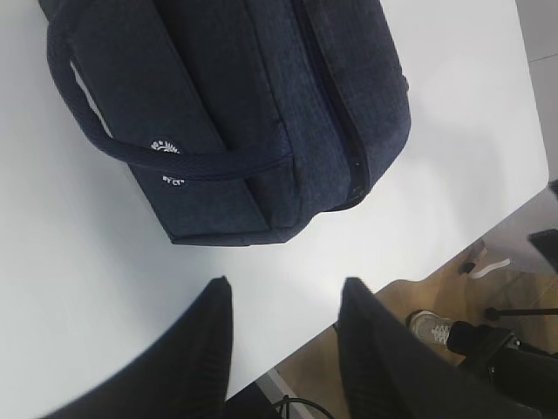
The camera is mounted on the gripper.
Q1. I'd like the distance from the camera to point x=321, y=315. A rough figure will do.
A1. Approximately 0.46 m.

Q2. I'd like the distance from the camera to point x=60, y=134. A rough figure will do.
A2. Approximately 0.32 m.

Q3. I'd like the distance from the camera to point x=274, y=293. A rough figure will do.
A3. Approximately 0.42 m.

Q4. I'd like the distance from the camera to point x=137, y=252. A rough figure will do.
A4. Approximately 0.35 m.

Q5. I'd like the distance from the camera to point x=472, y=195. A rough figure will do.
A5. Approximately 0.63 m.

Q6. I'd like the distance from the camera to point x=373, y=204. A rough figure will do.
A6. Approximately 0.51 m.

